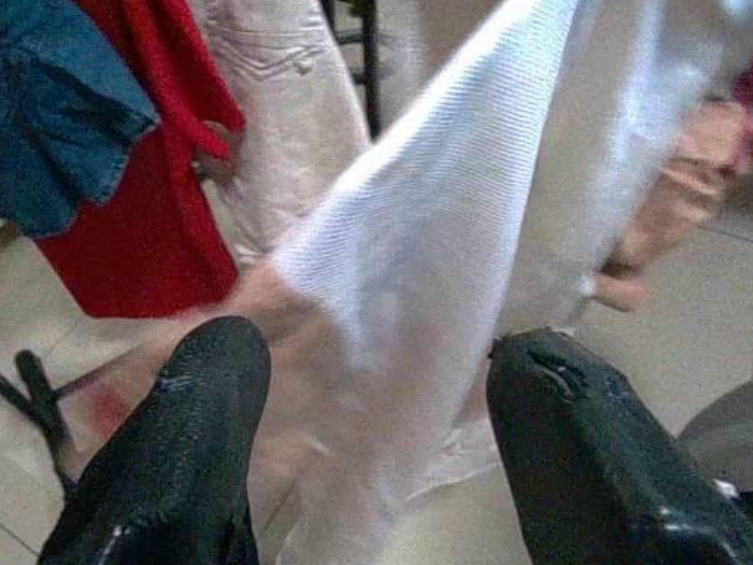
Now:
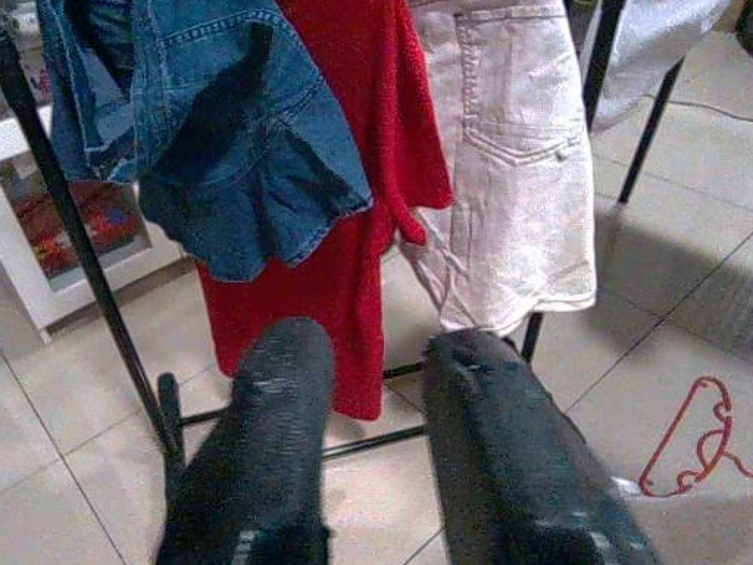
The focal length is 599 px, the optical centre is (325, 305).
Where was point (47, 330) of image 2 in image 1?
out of view
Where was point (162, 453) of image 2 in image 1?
[41, 434]
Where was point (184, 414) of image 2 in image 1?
[56, 386]
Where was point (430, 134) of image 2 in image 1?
[198, 33]
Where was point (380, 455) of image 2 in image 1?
hidden
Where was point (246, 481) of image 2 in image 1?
on the gripper
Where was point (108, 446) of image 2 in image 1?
out of view
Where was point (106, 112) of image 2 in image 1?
out of view
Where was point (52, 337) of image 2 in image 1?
out of view
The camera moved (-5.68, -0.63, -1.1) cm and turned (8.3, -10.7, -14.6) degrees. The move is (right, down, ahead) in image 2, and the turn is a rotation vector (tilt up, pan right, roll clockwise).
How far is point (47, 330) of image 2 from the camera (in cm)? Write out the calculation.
Match in image 1: out of view, so can't triangulate
Depth ≈ 136.7 cm
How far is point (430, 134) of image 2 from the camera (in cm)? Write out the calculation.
Match in image 1: (198, 33)
Lens distortion: small
Without the rotation = (198, 33) rotated by (-8.3, 10.7, 14.6) degrees = (371, 126)
Disparity in x = 371 − 430 = -59 px
Pixels from centre = 371 − 325 = 46 px
Depth = (focal length × move right − pixels from centre × move ahead) ÷ disparity = (599 × (-5.68) − 46 × (-1.1)) ÷ (-59) = (-3402.32 − (-50.6)) ÷ (-59) = -3351.72 ÷ (-59) = 56.8 cm
